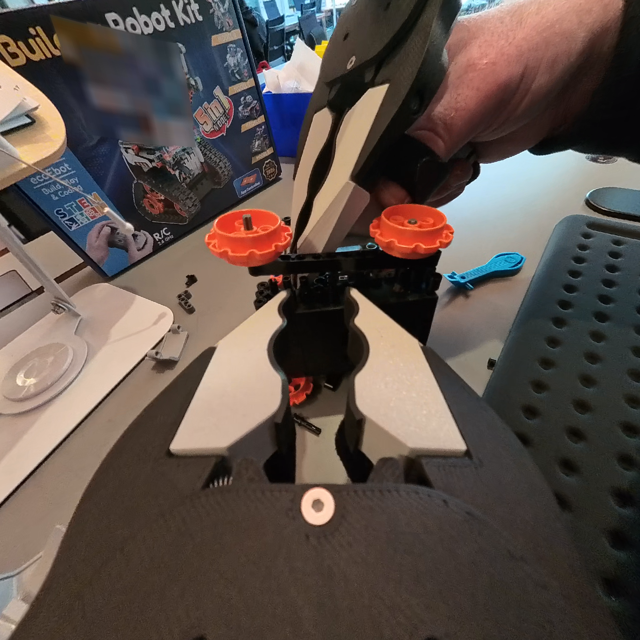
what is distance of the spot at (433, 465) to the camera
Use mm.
approx. 59 millimetres

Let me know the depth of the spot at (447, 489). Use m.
approx. 0.055 metres

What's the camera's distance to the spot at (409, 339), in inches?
approx. 3.8 inches

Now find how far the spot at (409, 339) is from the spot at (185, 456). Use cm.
approx. 7.6 centimetres

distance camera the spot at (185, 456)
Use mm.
approx. 62 millimetres

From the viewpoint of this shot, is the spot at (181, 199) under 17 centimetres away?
no

